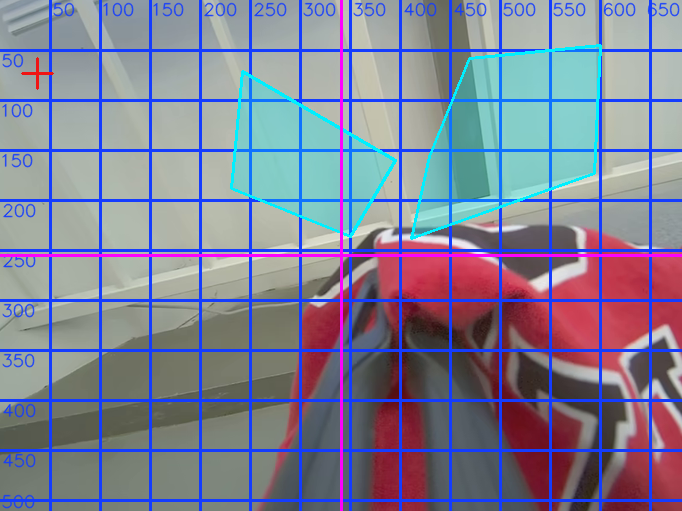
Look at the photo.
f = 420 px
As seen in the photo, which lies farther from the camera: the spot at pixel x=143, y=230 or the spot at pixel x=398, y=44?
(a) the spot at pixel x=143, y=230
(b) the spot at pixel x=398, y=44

a

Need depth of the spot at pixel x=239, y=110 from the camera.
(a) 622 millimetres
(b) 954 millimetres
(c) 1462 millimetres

b

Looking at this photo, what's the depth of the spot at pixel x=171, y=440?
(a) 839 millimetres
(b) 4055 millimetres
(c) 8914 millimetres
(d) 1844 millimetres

a

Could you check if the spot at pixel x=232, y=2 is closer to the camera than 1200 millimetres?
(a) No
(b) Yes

b

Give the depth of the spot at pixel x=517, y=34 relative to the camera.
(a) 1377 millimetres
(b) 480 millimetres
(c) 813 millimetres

c

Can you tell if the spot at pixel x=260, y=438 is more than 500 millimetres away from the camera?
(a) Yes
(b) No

a

